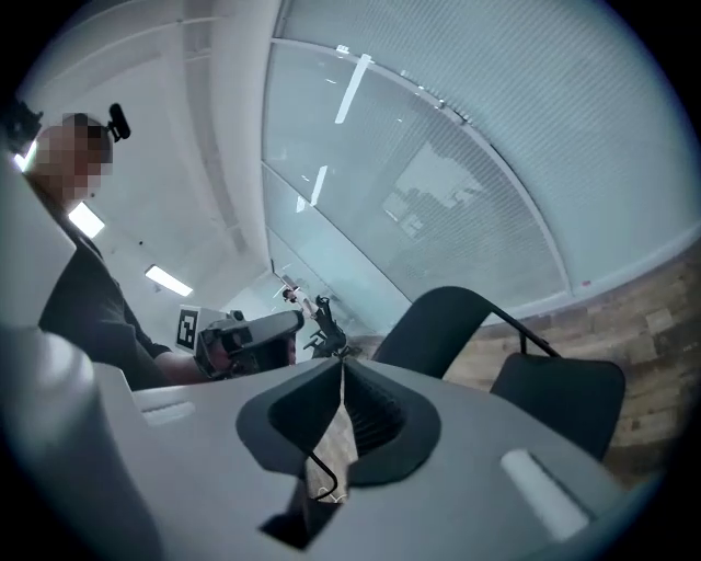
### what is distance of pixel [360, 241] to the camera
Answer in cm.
143 cm

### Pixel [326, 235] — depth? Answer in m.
1.65 m

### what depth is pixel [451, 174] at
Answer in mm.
682 mm

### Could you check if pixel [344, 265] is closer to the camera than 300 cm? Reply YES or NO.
YES

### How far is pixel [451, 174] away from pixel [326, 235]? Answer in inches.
49 in

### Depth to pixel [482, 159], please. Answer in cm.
54 cm

